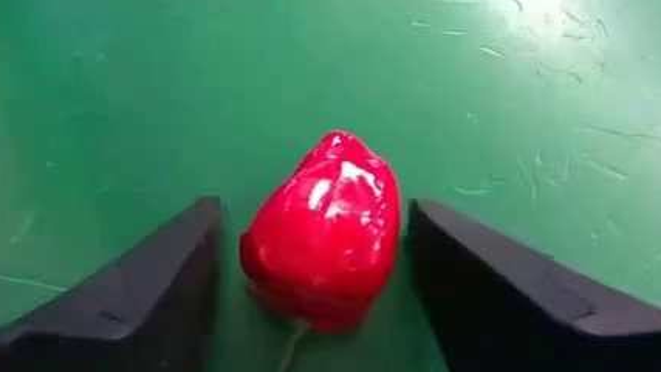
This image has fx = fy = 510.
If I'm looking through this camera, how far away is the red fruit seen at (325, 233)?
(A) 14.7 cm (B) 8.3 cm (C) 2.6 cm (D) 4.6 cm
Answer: B
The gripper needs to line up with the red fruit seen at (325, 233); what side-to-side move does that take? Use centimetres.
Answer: 0.3 cm left
